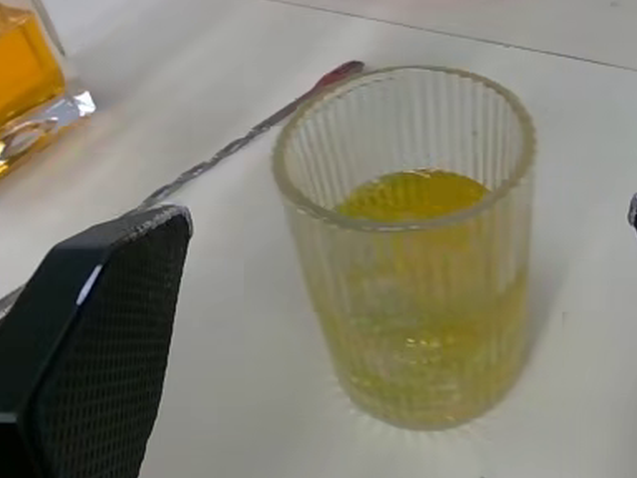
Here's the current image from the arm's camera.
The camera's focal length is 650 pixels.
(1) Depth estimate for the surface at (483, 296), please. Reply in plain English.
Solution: Maybe 169mm.
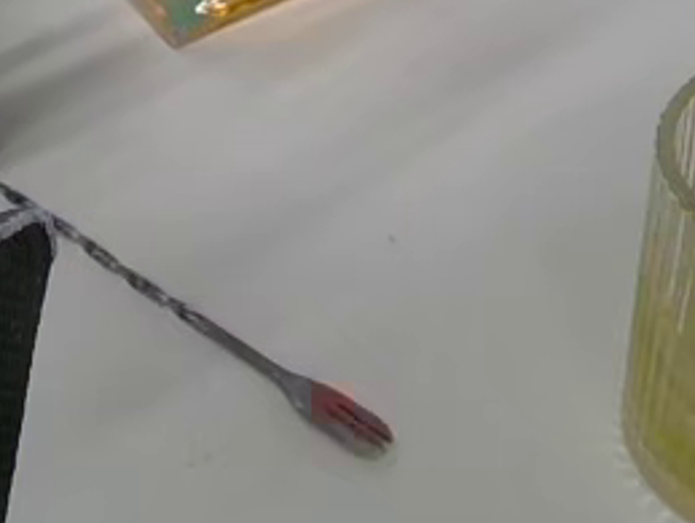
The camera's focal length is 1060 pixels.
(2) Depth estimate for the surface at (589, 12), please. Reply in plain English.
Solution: Maybe 383mm.
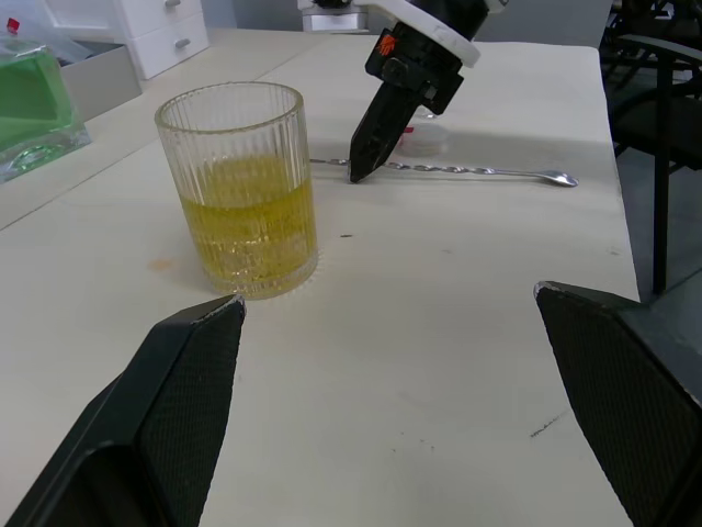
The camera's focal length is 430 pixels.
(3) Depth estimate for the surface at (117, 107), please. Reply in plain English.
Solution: Maybe 485mm.
